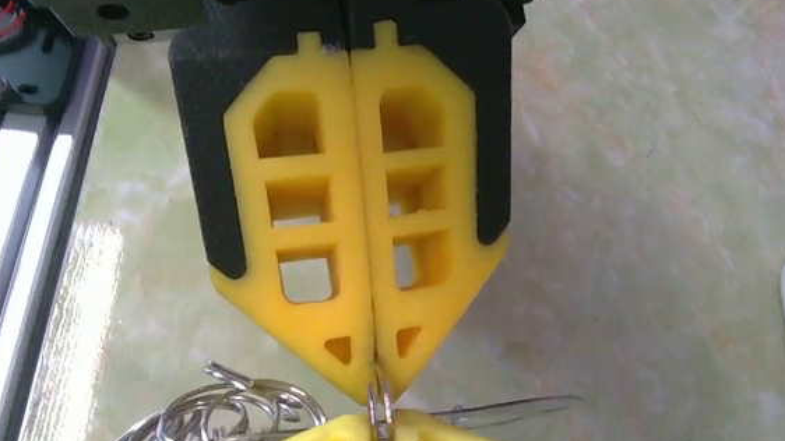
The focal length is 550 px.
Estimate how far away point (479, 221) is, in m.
0.094
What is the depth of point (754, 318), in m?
0.335
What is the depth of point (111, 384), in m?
0.257
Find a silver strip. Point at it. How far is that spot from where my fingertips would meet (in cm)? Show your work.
Where the fingertips would meet: at (381, 438), depth ≈ 9.3 cm
Silver strip: at (27, 300), depth ≈ 26.8 cm
Ahead = object depth - fingertip depth = 26.8 - 9.3 = 17.5 cm
Right of the fingertips ≈ -17.3 cm
Down from the fingertips ≈ 0.1 cm
Distance = sqrt(ahead^2 + right^2 + down^2) = sqrt(17.5^2 + (-17.3)^2 + 0.1^2) = 24.6 cm
